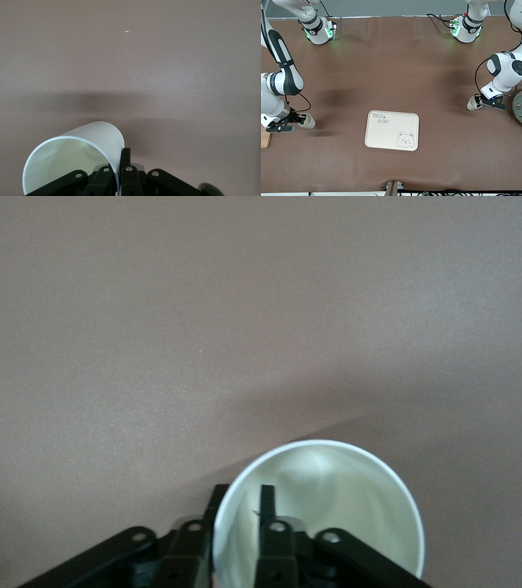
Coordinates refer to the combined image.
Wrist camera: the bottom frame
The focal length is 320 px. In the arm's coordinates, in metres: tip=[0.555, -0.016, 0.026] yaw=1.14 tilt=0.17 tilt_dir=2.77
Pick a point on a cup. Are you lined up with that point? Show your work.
Cup: at (326, 511)
Where the gripper would land: (243, 515)
Gap right in the image ≈ 0.046 m
Gap up in the image ≈ -0.003 m
Image right, in the arm's axes = (cos(yaw), sin(yaw)) = (cos(1.14), sin(1.14)) = (0.418, 0.909)
Image up, in the arm's axes = (-sin(yaw), cos(yaw)) = (-0.909, 0.418)
Move = gap right · image right + gap up · image up = 0.046 · (0.418, 0.909) + (-0.003) · (-0.909, 0.418) = (0.022, 0.041) m
Target = tip + move = (0.555, -0.016) + (0.022, 0.041) = (0.577, 0.025) m
Length of the move = √(0.022² + 0.041²) = 0.047 m
Lined up (within 0.02 m)? 0.047 ≥ 0.02, so no
